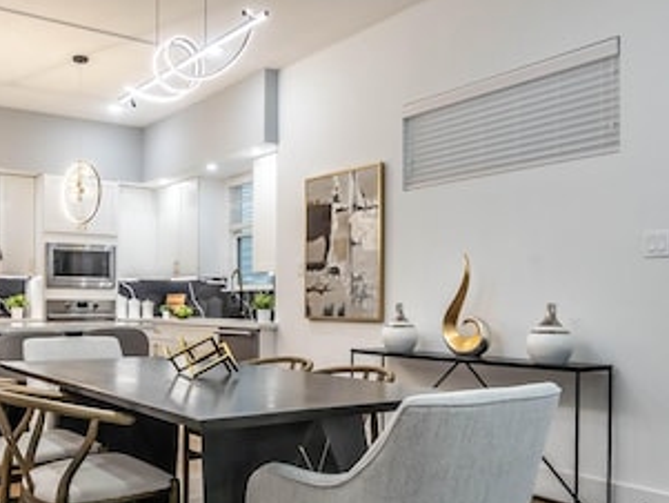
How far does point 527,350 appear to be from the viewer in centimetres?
368

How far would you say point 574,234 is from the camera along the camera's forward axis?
12.4 feet

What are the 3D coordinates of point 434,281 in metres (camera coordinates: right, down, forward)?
(0.59, 0.19, 4.48)

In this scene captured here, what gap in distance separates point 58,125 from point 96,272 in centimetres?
155

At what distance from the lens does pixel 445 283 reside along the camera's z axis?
173 inches

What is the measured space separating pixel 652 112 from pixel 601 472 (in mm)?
1727

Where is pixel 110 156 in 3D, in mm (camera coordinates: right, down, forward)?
(-2394, -993, 7556)

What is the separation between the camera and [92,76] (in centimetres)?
606

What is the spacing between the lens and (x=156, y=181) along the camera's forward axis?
7551mm

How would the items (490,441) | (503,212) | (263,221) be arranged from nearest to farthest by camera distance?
(490,441)
(503,212)
(263,221)

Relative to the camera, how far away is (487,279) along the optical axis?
417cm

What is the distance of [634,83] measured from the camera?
3.62 m

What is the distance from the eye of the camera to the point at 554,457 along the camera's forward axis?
3841 mm

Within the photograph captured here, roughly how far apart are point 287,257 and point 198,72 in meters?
2.23

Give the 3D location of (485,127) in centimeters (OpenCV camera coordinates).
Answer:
(84, -68, 428)

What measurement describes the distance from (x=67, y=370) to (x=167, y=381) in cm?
56

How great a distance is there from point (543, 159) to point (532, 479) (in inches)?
101

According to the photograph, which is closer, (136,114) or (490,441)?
(490,441)

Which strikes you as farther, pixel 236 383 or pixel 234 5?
pixel 234 5

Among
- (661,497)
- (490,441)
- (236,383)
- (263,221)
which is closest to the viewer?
(490,441)

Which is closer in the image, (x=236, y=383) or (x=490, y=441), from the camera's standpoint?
(x=490, y=441)

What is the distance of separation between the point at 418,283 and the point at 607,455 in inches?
59.4

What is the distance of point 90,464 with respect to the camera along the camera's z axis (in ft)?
7.35
